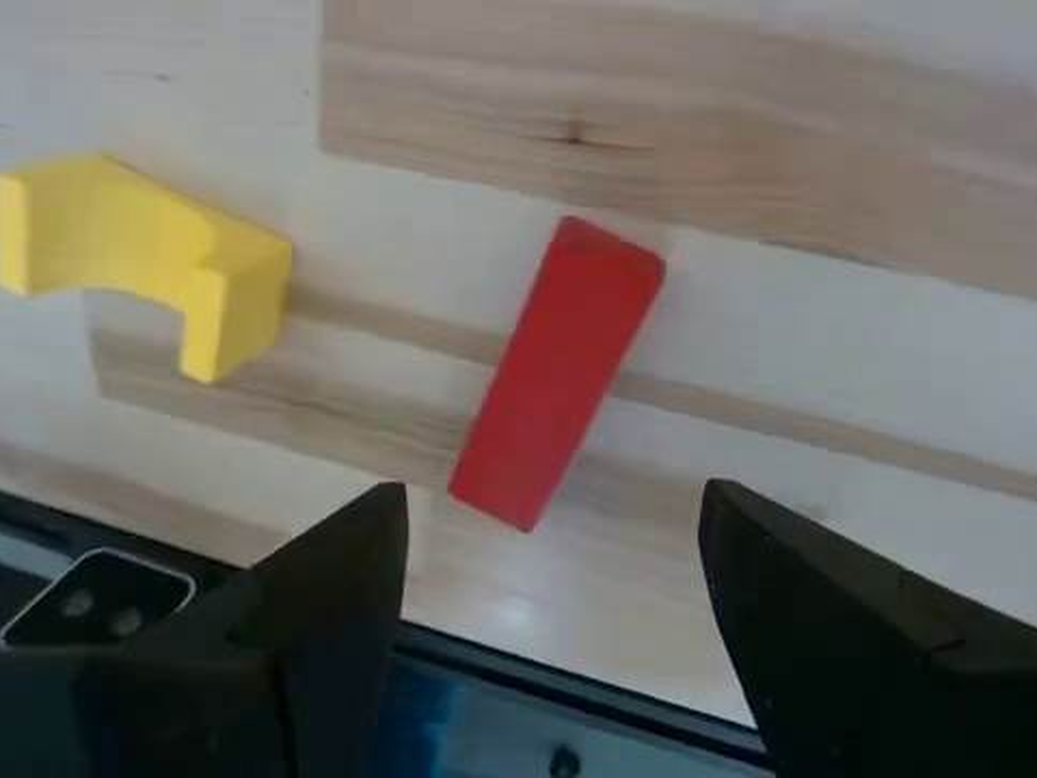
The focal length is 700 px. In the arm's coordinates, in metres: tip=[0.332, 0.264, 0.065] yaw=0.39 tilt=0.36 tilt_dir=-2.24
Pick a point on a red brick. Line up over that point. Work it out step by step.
Red brick: at (558, 368)
Where the gripper would land: (617, 358)
Gap right in the image ≈ -0.012 m
Gap up in the image ≈ -0.004 m
Image right, in the arm's axes = (cos(yaw), sin(yaw)) = (cos(0.39), sin(0.39)) = (0.925, 0.380)
Image up, in the arm's axes = (-sin(yaw), cos(yaw)) = (-0.380, 0.925)
Move = gap right × image right + gap up × image up = -0.012 × (0.925, 0.380) + (-0.004) × (-0.380, 0.925) = (-0.010, -0.008) m
New position = tip + move = (0.332, 0.264) + (-0.010, -0.008) = (0.322, 0.256) m
Distance to move = √((-0.010)² + (-0.008)²) = 0.013 m
Lined up already (within 0.02 m)? 0.013 < 0.02, so yes
